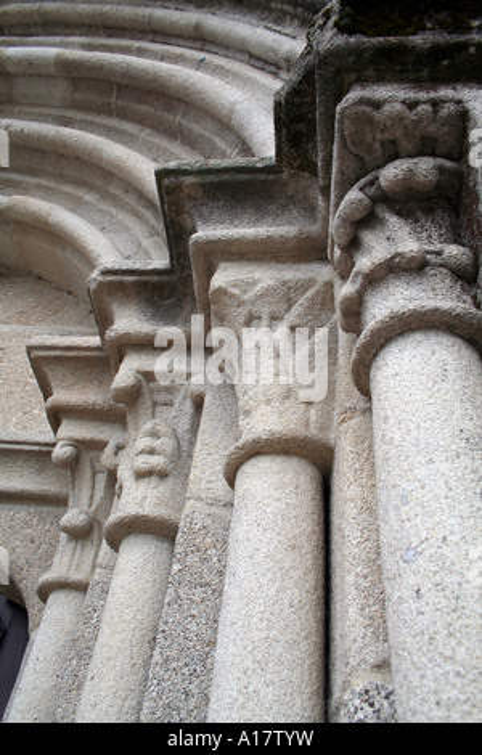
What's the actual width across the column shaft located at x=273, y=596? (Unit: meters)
about 0.160 meters
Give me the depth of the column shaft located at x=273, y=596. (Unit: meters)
about 1.745 meters
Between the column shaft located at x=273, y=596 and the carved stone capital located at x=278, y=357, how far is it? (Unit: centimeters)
about 52.8 centimeters
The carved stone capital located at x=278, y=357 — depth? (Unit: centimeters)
about 208.8 centimeters
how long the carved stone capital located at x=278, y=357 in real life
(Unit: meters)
about 0.378 meters
